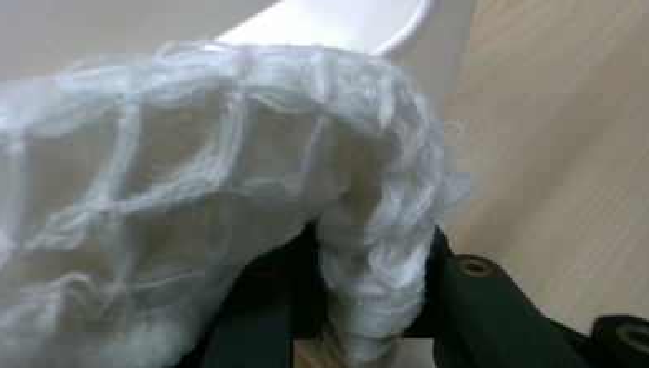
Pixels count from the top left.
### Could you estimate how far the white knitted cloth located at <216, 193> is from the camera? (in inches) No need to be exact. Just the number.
2

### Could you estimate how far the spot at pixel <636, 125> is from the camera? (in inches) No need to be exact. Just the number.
7

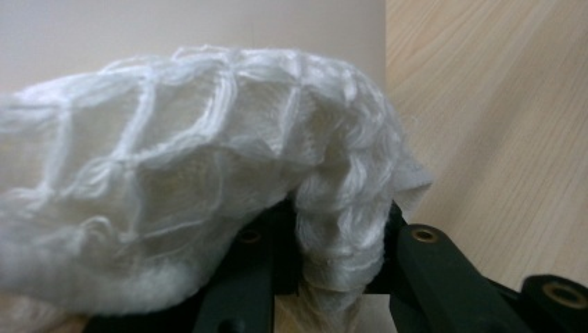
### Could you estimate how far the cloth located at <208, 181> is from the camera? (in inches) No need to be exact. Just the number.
2

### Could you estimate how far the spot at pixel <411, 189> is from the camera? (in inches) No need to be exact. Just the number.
3

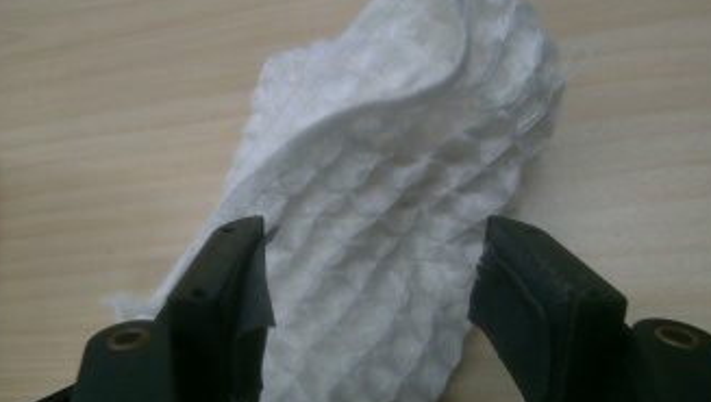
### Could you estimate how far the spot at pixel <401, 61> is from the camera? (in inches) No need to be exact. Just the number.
4

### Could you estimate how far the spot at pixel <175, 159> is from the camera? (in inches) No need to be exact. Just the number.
7

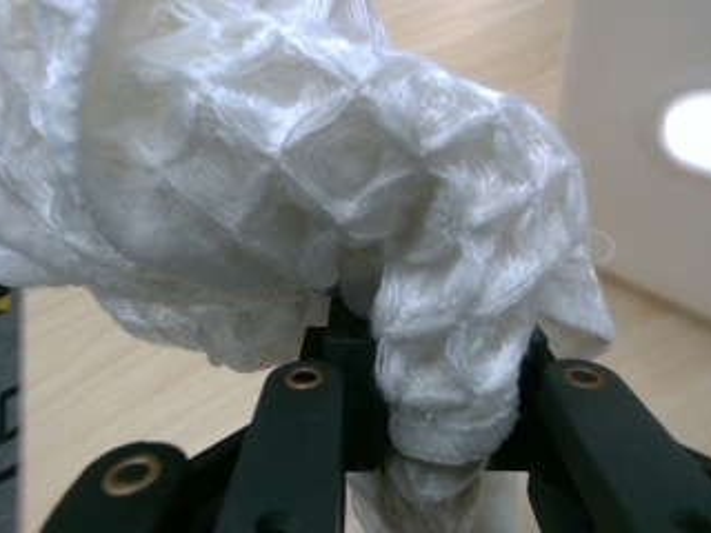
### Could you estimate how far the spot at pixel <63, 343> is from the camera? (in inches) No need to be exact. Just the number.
11

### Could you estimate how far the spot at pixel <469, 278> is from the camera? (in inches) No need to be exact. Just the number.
3

